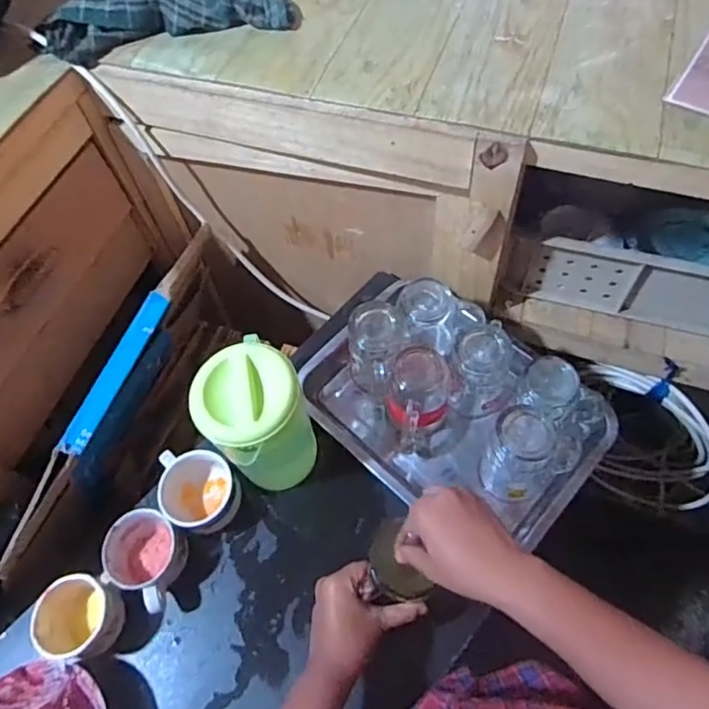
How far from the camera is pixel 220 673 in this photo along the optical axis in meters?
0.65

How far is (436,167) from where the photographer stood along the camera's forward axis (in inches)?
25.08

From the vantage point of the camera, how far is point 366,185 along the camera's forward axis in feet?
2.38

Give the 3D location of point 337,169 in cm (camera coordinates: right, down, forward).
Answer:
(-2.3, -24.0, 70.6)

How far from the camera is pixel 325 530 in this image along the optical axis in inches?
33.85

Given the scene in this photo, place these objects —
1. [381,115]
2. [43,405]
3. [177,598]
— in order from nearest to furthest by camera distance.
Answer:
[381,115], [177,598], [43,405]

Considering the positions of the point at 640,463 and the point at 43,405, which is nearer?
the point at 43,405

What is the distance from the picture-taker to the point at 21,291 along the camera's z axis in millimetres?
720

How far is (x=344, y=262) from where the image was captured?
906mm

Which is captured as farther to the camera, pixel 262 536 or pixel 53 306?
pixel 53 306

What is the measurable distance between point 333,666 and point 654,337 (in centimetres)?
62.0

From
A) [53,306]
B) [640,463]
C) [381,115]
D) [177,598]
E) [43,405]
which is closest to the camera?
[381,115]

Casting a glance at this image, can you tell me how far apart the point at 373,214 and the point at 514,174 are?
0.23m

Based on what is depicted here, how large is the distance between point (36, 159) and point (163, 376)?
0.39 meters

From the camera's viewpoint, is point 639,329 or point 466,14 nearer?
point 466,14

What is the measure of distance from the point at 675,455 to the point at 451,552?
757 millimetres

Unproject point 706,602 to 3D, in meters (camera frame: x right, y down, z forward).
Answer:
(0.793, 0.553, 1.336)

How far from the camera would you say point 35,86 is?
67.0cm

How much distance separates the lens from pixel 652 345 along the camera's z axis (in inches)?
32.01

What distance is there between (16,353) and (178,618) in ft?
1.32

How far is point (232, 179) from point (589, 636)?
2.303 feet

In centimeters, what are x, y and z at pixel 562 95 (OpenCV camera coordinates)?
(22.5, -28.4, 59.3)

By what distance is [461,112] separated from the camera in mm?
595
